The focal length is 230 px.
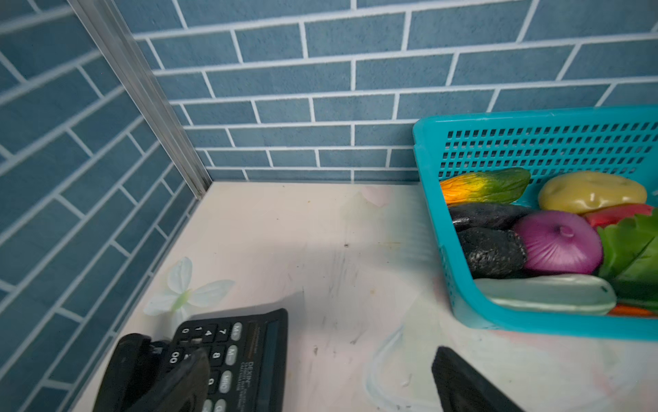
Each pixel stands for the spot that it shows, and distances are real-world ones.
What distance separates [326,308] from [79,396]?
34.4cm

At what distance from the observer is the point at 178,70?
13.36 inches

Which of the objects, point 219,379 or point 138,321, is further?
point 138,321

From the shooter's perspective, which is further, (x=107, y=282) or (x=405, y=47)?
(x=107, y=282)

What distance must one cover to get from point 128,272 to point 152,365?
19.1cm

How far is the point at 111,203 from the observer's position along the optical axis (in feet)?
1.127

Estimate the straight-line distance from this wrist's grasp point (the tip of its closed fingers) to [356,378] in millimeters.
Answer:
170

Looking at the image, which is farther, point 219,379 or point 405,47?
point 405,47

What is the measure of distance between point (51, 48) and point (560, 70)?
0.607 metres

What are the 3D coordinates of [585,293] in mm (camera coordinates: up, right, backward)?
(-56, 234, -203)

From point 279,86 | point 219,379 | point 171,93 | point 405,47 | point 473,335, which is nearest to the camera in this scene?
point 219,379

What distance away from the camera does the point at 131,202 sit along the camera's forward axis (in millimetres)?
373

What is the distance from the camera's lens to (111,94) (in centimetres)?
33.4

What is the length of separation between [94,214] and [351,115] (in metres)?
0.391

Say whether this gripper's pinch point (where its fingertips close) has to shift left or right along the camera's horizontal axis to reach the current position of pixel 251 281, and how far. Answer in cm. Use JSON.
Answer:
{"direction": "left", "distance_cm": 9.2}

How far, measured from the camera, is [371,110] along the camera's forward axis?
34.2 centimetres

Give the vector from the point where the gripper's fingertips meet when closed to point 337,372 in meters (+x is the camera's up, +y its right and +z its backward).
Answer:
(-0.090, 0.018, -0.142)

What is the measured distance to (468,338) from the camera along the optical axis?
9.46 inches

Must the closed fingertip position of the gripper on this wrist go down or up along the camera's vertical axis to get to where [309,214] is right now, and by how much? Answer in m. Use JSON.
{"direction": "up", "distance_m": 0.067}

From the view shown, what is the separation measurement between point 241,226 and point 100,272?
0.657 feet

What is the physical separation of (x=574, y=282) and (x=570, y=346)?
0.218 feet

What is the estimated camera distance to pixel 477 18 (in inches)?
9.99

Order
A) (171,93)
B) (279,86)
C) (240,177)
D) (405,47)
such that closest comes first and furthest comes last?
1. (405,47)
2. (279,86)
3. (171,93)
4. (240,177)

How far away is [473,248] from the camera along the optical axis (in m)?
0.241

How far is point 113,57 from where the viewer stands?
0.325 m

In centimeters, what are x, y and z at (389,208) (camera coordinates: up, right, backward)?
(2.3, 10.9, -36.2)

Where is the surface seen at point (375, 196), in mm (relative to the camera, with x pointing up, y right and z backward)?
(43, 91, -381)
